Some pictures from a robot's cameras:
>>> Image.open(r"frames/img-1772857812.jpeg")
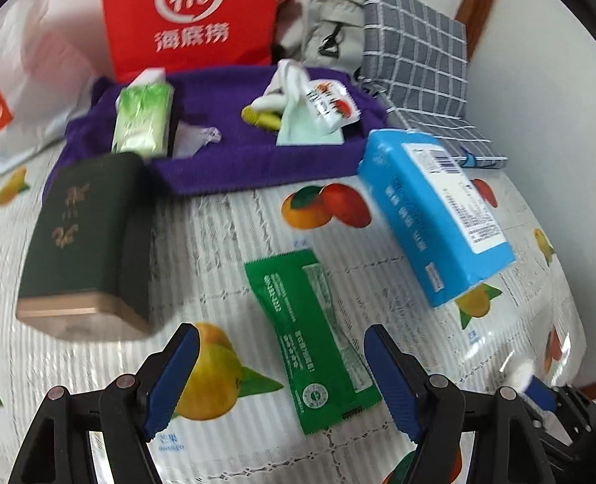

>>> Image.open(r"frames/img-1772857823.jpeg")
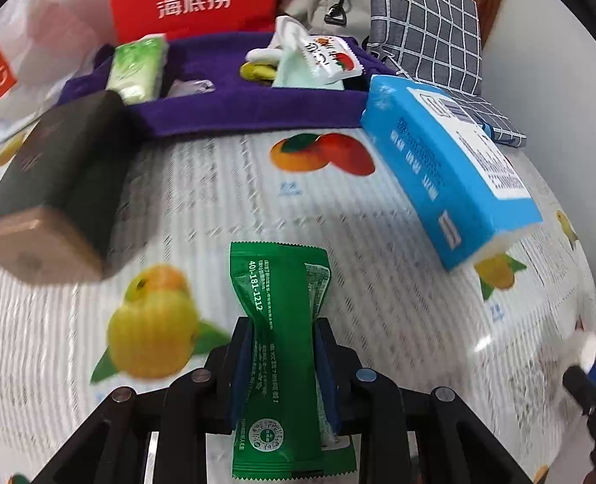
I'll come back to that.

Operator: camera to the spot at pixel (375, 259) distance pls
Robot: 15.6 cm
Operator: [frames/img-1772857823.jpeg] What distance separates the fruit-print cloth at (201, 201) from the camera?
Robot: 16.0 cm
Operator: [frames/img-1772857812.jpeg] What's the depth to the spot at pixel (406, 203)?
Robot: 20.2 cm
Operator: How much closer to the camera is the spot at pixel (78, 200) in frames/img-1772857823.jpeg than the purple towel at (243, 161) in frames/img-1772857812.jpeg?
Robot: 11.0 cm
